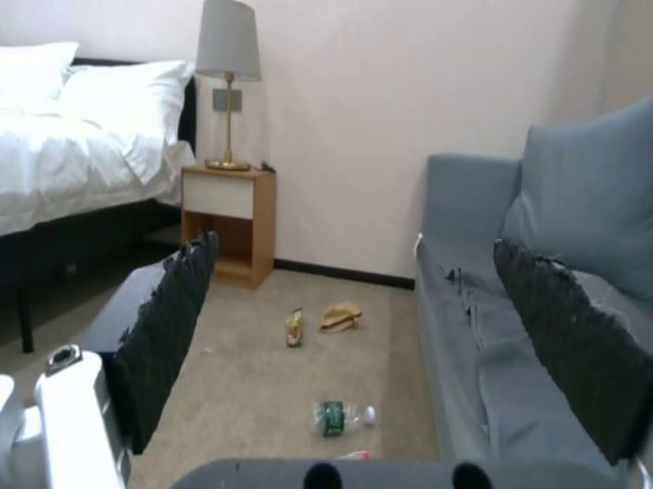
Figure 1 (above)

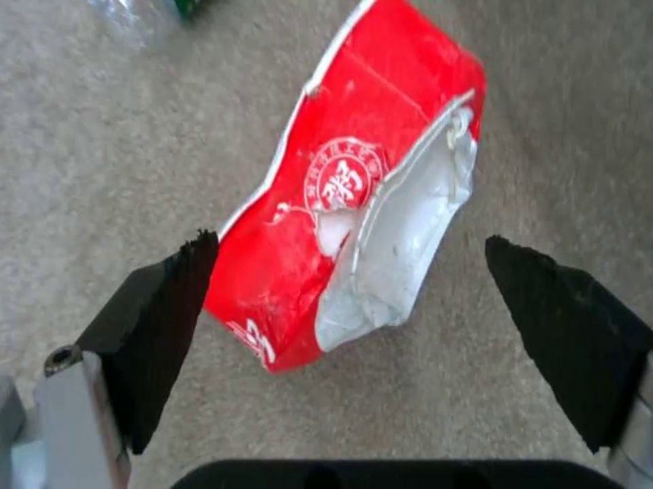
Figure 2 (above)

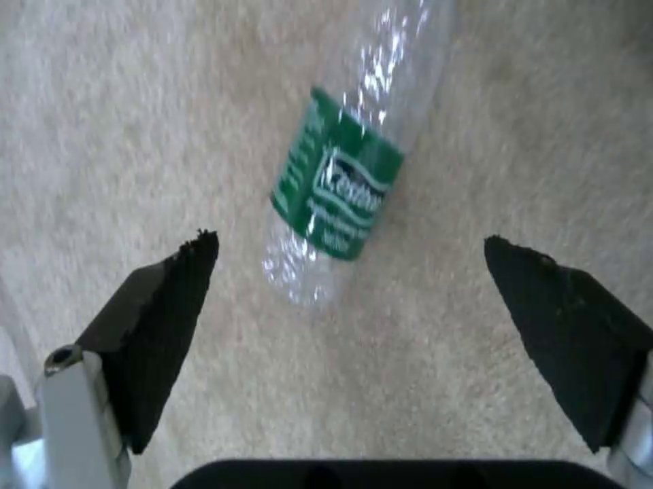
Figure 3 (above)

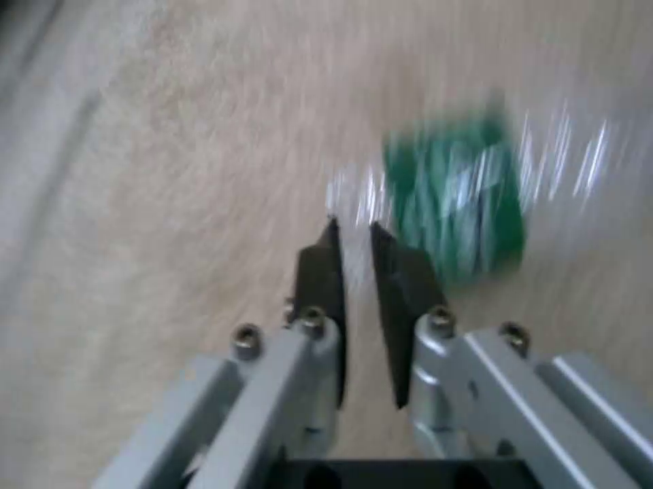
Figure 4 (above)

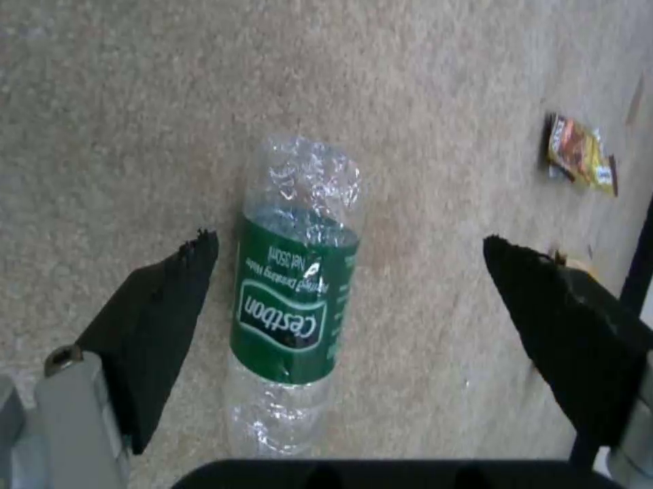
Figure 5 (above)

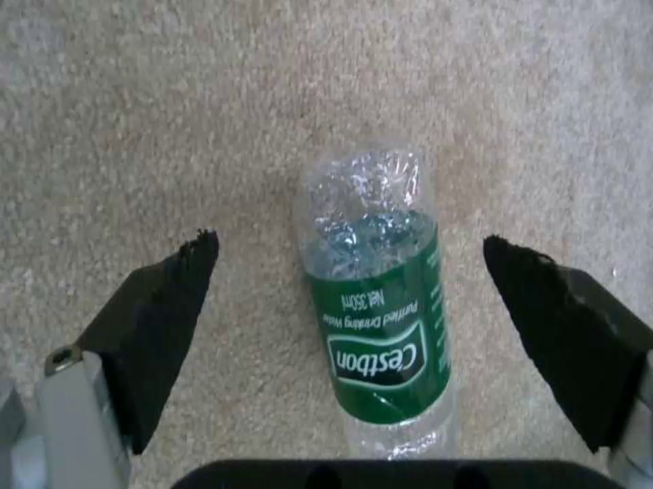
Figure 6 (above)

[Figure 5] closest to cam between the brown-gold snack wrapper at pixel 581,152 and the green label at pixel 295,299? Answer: The green label.
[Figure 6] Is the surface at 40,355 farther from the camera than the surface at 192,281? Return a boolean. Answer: True
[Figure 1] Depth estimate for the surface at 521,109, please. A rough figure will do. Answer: 5 feet.
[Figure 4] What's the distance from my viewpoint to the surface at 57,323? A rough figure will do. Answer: 1 foot.
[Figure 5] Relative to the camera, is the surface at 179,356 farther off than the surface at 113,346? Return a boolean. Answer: True
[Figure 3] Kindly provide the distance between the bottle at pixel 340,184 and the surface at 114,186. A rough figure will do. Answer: 1 foot.
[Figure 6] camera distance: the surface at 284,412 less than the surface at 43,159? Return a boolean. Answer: False
